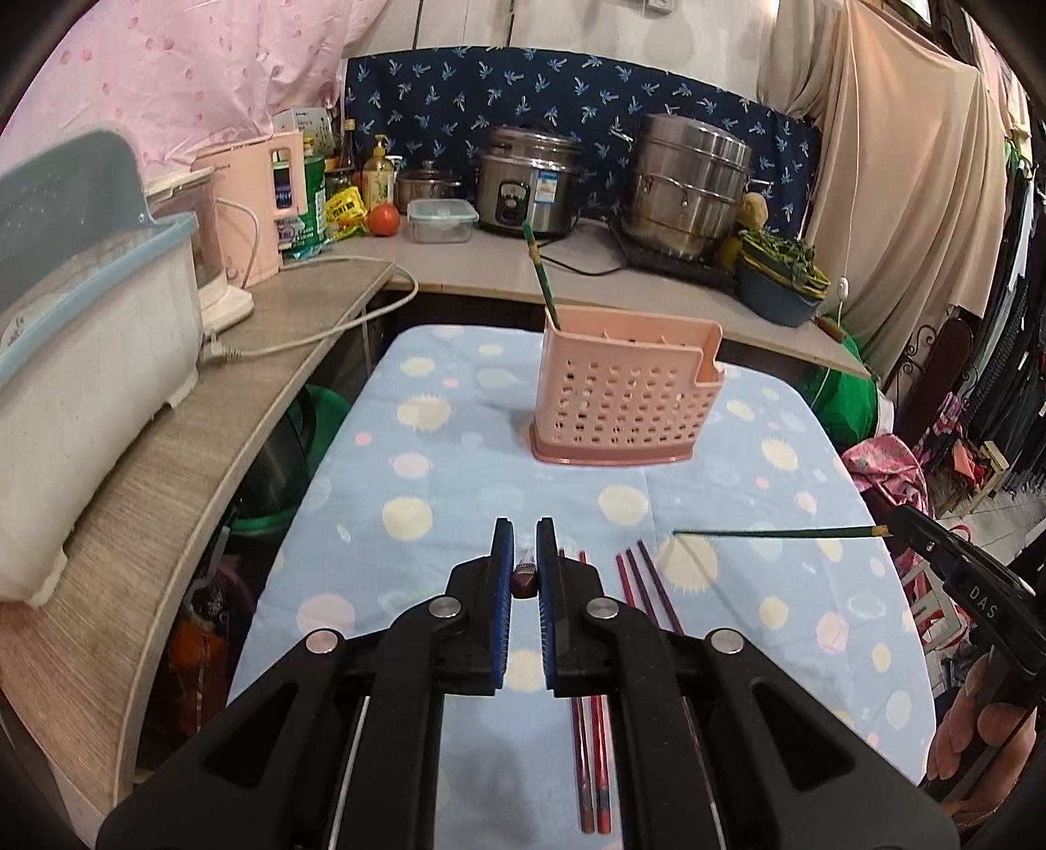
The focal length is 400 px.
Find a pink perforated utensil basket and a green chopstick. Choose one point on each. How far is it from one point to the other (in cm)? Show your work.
Pink perforated utensil basket: pixel (629, 388), depth ~ 35.5 cm
Green chopstick: pixel (550, 302), depth ~ 35.0 cm
Offset in the image plane ~ 10.5 cm
Depth offset = 35.5 - 35.0 = 0.5 cm
Straight-line distance = sqrt(offset in the image plane**2 + depth offset**2) = sqrt(10.5**2 + 0.5**2) = 10.5 cm
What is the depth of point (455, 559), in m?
0.32
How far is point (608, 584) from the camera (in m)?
0.31
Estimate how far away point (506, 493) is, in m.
0.38
